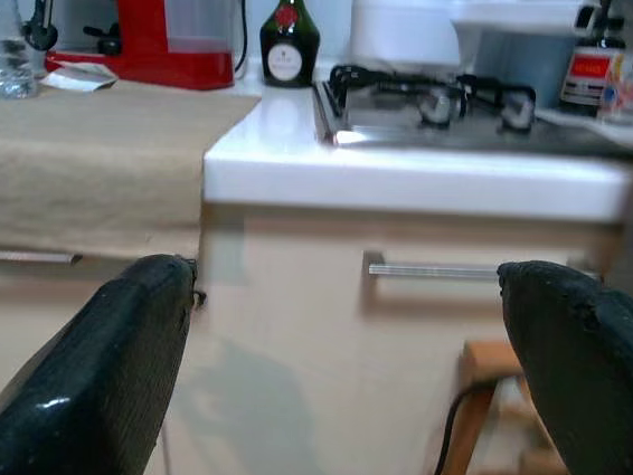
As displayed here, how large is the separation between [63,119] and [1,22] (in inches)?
6.16

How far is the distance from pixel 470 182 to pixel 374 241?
0.288 feet

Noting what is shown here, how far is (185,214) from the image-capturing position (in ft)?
1.089

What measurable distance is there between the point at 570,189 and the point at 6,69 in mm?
552

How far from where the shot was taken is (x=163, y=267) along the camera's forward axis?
87mm

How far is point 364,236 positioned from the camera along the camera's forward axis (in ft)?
1.221

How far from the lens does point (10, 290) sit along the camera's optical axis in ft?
1.268

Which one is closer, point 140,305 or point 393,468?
point 140,305

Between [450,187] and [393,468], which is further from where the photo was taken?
[393,468]

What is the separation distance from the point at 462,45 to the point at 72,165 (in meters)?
0.510

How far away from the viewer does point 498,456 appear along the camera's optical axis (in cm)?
46.3

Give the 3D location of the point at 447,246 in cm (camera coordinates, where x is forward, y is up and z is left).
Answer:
(37.6, -0.7, -10.8)

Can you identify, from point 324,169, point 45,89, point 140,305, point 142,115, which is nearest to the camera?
point 140,305

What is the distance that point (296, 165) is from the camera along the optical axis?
336mm

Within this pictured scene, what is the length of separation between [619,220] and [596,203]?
0.077ft

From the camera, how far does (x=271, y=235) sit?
37.1 cm

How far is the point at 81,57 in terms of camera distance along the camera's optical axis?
605 millimetres

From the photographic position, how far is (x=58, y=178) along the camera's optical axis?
32.1 cm

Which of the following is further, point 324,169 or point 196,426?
point 196,426

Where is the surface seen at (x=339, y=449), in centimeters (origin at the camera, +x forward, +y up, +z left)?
(48.2, -22.3, -2.4)

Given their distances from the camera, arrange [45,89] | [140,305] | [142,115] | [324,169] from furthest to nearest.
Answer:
[45,89] > [142,115] > [324,169] > [140,305]

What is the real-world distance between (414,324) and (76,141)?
313 millimetres

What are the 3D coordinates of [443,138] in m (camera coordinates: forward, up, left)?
(0.379, 0.083, -0.106)
